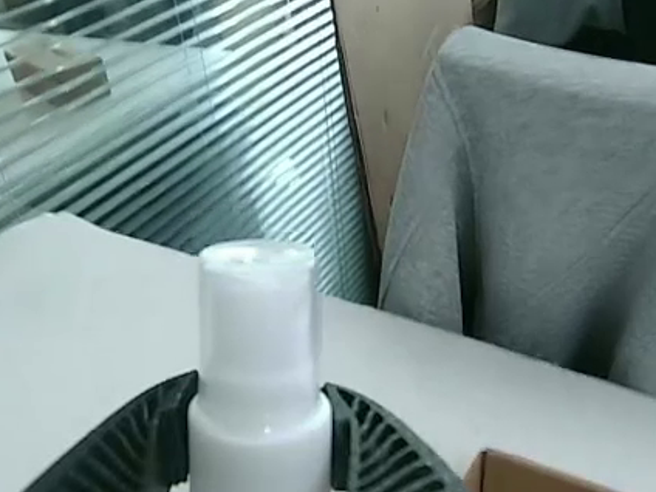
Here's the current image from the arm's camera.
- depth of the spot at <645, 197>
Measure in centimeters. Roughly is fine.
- Roughly 41 centimeters.
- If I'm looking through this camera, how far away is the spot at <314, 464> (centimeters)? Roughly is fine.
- Roughly 12 centimeters.
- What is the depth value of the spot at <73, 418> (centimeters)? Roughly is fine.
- Roughly 49 centimeters.
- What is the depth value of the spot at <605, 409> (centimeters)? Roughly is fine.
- Roughly 46 centimeters.
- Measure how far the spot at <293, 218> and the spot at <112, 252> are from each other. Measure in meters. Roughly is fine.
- Roughly 0.51 meters.
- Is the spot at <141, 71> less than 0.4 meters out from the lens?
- No.
